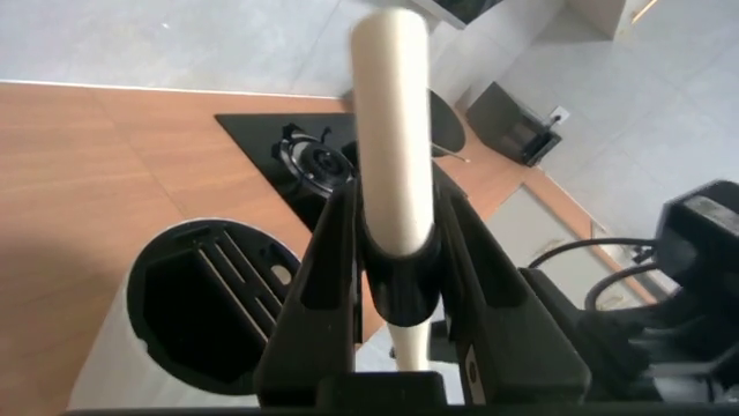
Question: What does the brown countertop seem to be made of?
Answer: It looks like wood or a wood-effect laminate.

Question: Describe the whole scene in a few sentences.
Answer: A black gripper holds a pale, rod-shaped object upright in the middle of the view, above what looks like a kitchen counter. On the counter are a white container with a black, slotted top and a black stove with a round burner. Pale tiled walls are behind, and dark equipment with cables is at the right.

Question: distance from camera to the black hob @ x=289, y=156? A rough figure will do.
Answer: 70 cm

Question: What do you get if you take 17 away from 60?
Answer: Forty-three (43)

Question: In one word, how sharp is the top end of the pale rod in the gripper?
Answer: Blurry

